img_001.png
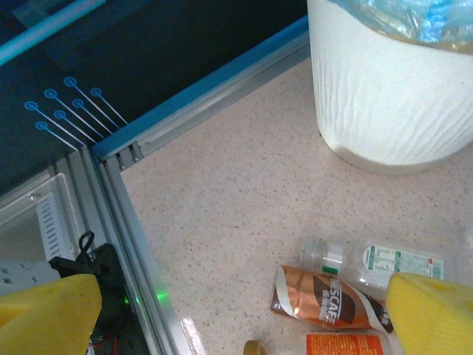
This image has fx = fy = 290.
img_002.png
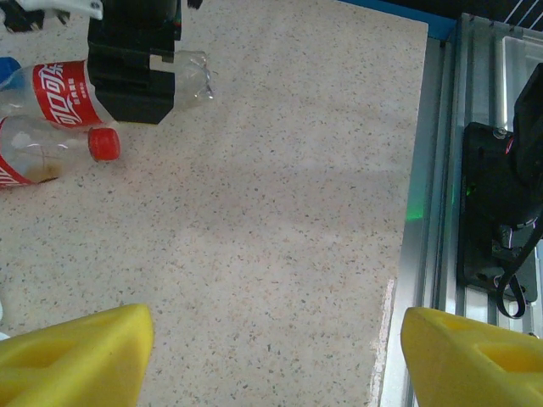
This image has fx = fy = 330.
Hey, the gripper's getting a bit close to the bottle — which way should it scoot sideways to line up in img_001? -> right
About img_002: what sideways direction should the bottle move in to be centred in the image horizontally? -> right
